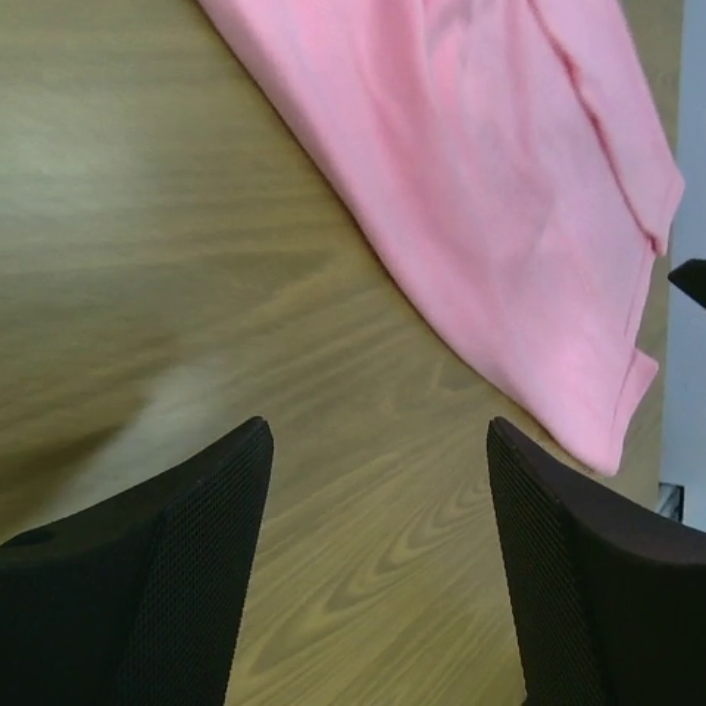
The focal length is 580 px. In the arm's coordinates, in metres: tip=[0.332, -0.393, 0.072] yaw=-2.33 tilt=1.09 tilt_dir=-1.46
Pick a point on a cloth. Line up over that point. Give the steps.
Cloth: at (486, 133)
Going straight down, the gripper lands at: (245, 397)
Error right in the image ≈ 0.136 m
Error up in the image ≈ 0.105 m
Image right, in the arm's axes = (cos(yaw), sin(yaw)) = (cos(-2.33), sin(-2.33)) = (-0.688, -0.725)
Image up, in the arm's axes = (-sin(yaw), cos(yaw)) = (0.725, -0.688)
Move = error right × image right + error up × image up = 0.136 × (-0.688, -0.725) + 0.105 × (0.725, -0.688) = (-0.017, -0.171) m
New position = tip + move = (0.332, -0.393) + (-0.017, -0.171) = (0.315, -0.564) m
Length of the move = √((-0.017)² + (-0.171)²) = 0.172 m
Lined up before moving (within 0.02 m)? 0.172 ≥ 0.02, so no
